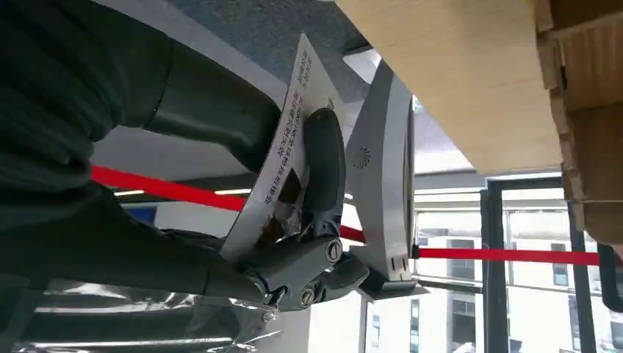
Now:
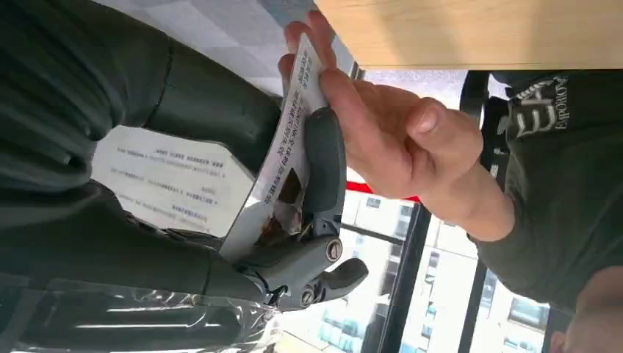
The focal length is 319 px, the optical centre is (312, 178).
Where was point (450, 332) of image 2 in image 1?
out of view
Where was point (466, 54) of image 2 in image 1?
out of view
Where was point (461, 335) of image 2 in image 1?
out of view
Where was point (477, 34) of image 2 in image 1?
out of view
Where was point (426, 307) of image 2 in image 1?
out of view
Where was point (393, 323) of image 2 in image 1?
out of view
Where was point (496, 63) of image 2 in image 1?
out of view
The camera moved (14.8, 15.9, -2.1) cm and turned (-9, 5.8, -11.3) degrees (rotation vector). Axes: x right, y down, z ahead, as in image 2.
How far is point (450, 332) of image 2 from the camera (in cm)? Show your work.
In image 1: out of view, so can't triangulate
Estimated depth ≈ 291.9 cm
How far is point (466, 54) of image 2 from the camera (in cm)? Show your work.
In image 1: out of view, so can't triangulate
Estimated depth ≈ 46.4 cm
